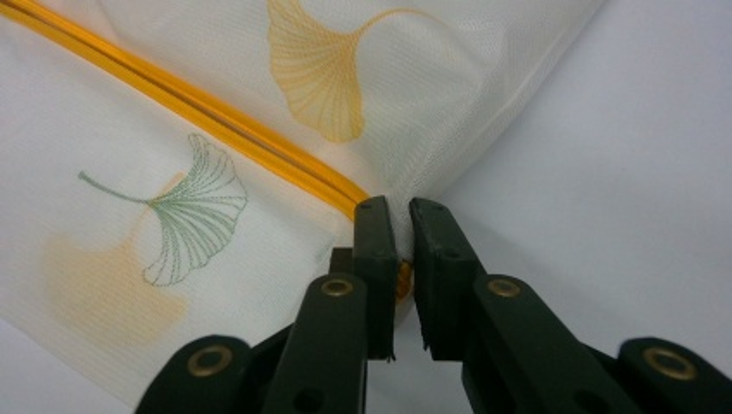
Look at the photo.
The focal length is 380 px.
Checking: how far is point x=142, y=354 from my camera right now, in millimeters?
112 mm from the camera.
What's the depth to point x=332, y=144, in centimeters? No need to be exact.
Close to 13 cm.
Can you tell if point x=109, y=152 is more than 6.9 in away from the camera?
no
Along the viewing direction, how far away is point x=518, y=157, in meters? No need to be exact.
I'd estimate 0.13 m.
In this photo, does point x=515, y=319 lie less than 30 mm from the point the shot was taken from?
no
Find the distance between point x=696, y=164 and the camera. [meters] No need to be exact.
Looks like 0.13 m.
